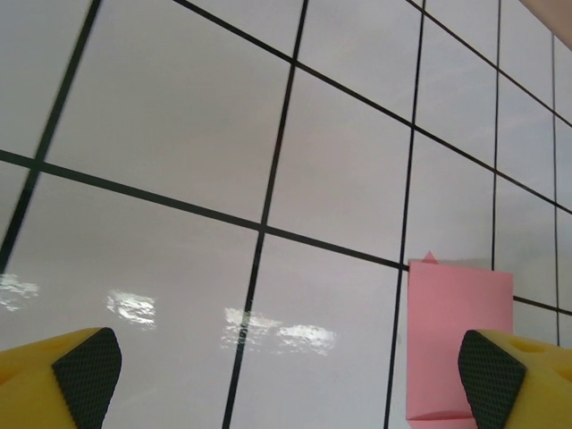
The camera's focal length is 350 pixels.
* **required lateral move for the pink paper seen at (451, 299):** Right
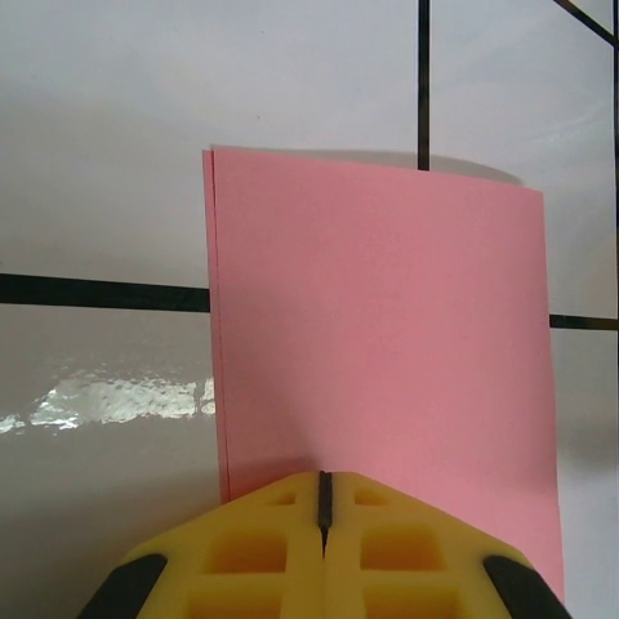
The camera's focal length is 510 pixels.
* **required lateral move for the pink paper seen at (383, 338):** Right
